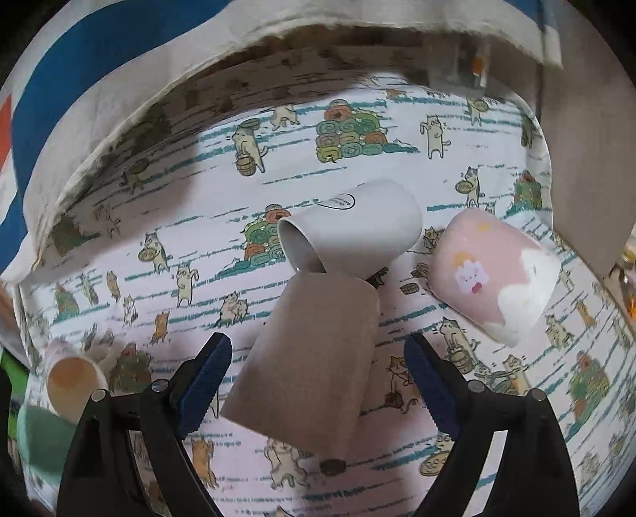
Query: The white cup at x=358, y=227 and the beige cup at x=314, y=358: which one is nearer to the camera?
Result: the beige cup
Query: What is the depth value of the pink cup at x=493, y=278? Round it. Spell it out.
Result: thirteen centimetres
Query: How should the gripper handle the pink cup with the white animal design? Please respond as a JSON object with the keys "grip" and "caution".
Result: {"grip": "Close the jaws gently around the sides of the cup.", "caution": "Avoid squeezing hard or knocking it against the neighbouring cups."}
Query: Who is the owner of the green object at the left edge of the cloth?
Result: The photo cannot show its owner.
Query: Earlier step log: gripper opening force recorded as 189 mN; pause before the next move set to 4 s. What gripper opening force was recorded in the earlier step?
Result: 189 mN
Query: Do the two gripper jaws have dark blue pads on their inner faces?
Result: Yes, both jaws have dark blue pads.
